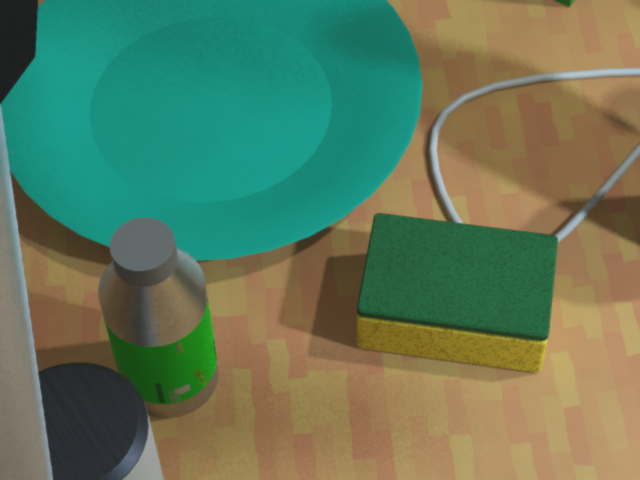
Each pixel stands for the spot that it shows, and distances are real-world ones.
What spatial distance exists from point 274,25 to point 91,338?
24.2cm

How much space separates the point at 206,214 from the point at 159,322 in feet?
0.478

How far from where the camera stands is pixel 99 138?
2.785ft

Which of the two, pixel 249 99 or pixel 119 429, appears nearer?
pixel 119 429

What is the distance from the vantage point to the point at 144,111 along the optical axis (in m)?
0.860

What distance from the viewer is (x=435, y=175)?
82.7cm

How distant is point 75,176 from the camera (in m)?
0.824

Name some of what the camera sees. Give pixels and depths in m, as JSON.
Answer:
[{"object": "plate", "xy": [212, 116], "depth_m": 0.857}]

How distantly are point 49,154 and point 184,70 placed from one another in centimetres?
10.3

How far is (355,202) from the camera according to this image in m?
0.794

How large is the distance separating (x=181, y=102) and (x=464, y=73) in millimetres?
172

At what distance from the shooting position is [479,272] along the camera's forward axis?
74.7 centimetres

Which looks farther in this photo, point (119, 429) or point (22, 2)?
point (119, 429)

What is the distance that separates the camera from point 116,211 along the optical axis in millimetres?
807

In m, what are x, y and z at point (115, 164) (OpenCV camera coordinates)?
(-0.119, -0.044, 0.837)

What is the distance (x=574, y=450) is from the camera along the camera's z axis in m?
0.730

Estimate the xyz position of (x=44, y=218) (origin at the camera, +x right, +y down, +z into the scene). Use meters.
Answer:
(-0.157, -0.012, 0.821)

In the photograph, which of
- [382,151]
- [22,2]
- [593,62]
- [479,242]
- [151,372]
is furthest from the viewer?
[593,62]
